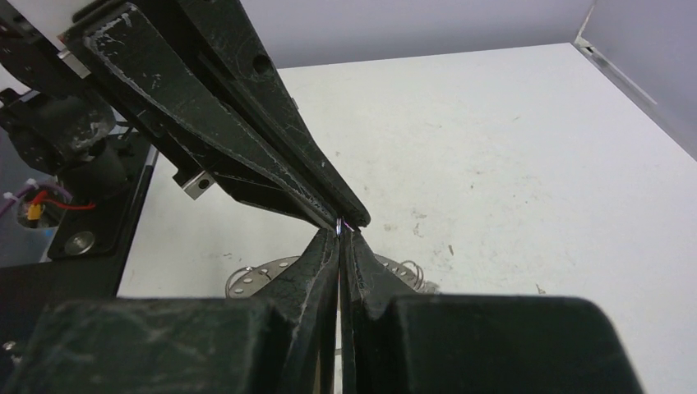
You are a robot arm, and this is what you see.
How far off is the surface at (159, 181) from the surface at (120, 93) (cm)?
approximately 35.0cm
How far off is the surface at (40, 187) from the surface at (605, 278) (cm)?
approximately 65.7cm
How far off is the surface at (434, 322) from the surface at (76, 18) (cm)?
approximately 15.1cm
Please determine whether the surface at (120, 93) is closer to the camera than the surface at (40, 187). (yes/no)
yes
